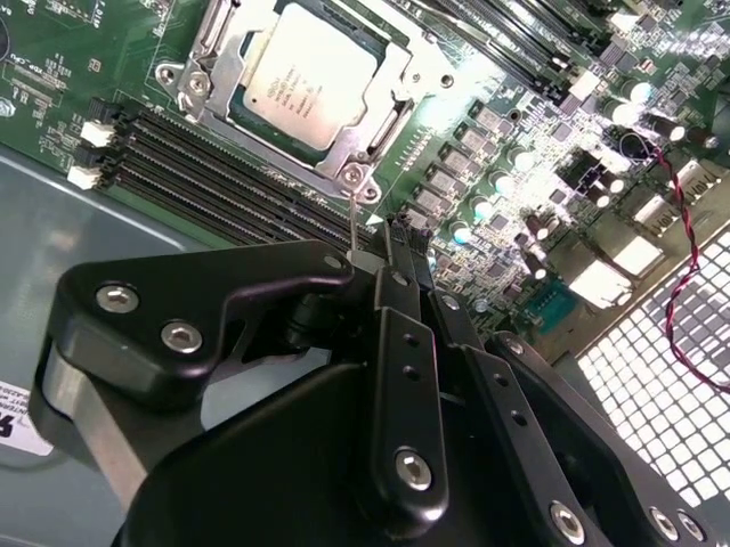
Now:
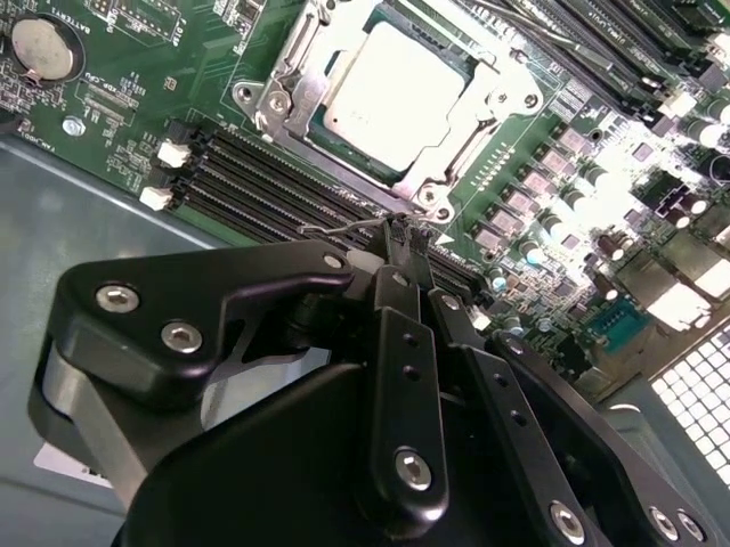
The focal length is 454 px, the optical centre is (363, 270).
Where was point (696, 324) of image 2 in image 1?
[618, 301]
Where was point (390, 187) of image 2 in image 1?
[314, 167]
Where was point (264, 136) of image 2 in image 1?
[187, 116]
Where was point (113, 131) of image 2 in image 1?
[43, 112]
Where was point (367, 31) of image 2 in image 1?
[279, 12]
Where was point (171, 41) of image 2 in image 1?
[92, 23]
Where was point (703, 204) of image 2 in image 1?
[620, 183]
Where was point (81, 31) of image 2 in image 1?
[3, 12]
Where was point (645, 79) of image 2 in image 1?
[555, 59]
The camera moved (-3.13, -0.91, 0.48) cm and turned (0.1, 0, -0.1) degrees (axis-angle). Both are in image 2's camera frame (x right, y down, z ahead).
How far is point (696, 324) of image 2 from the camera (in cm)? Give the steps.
Same point in image 1: (618, 301)
Lens distortion: small
Without the rotation = (618, 301) rotated by (-0.1, 0, 0.1) degrees = (618, 302)
Parallax in x = 618 - 696 = -78 px
Pixels from centre = 618 - 363 = 255 px
Depth = (focal length × move right - pixels from centre × move ahead) / parallax = (454 × (-3.13) - 255 × 0.48) / (-78) = (-1421.02 - 122.4) / (-78) = -1543.42 / (-78) = 19.8 cm
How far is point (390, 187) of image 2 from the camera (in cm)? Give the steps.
Same point in image 1: (314, 167)
Lens distortion: small
Without the rotation = (314, 167) rotated by (-0.1, 0, 0.1) degrees = (314, 168)
Parallax in x = 314 - 390 = -76 px
Pixels from centre = 314 - 363 = -49 px
Depth = (focal length × move right - pixels from centre × move ahead) / parallax = (454 × (-3.13) - (-49) × 0.48) / (-76) = (-1421.02 - (-23.52)) / (-76) = -1397.5 / (-76) = 18.4 cm
